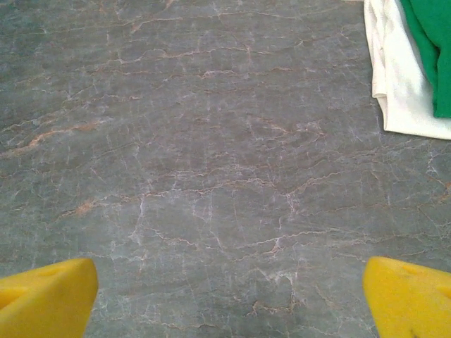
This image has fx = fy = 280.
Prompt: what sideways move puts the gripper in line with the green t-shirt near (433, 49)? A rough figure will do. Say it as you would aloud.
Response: twenty-one centimetres right

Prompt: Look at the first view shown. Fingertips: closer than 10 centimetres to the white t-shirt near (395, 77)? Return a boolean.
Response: false

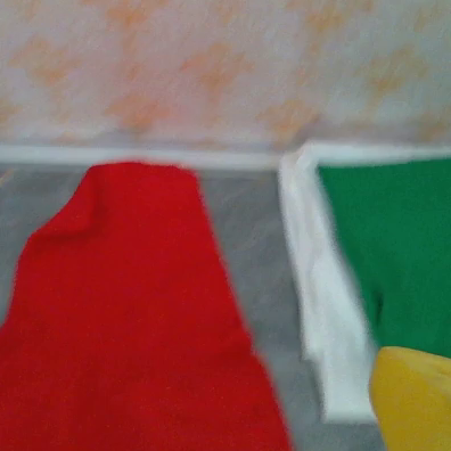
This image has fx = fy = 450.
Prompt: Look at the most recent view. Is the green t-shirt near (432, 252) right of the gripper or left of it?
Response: right

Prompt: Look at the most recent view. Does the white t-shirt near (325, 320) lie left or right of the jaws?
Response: right

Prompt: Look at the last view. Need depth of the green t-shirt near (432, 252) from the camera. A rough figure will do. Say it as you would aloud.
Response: thirty-five centimetres

